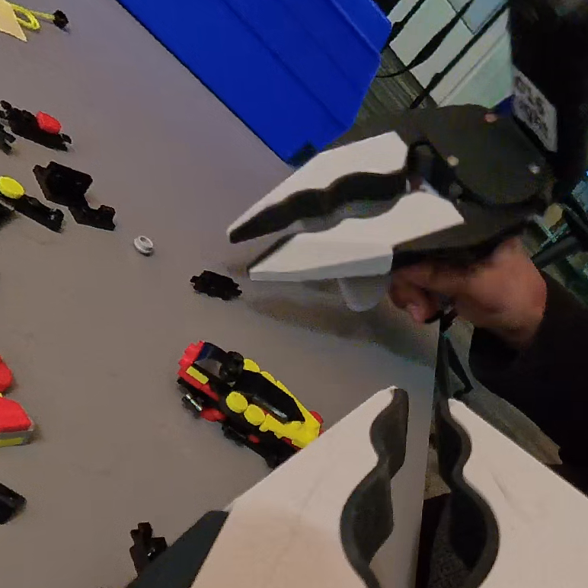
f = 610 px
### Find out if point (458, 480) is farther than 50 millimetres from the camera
Yes.

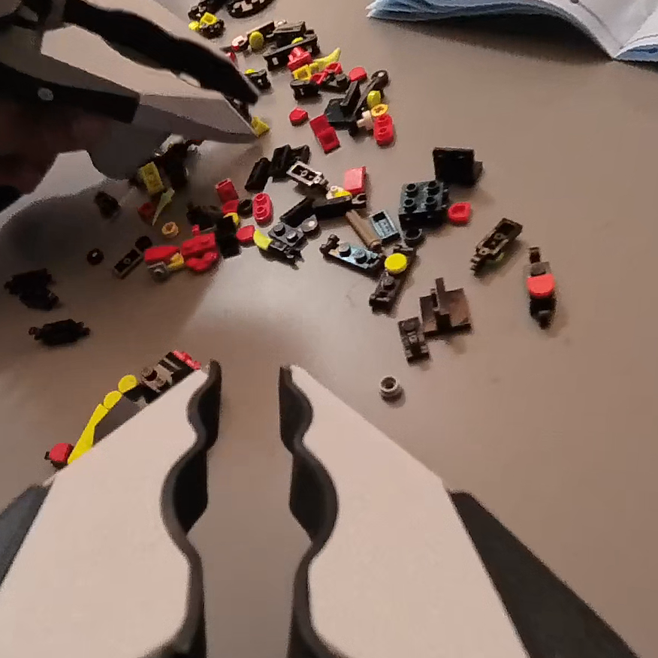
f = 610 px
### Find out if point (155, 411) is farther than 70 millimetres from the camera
Yes.

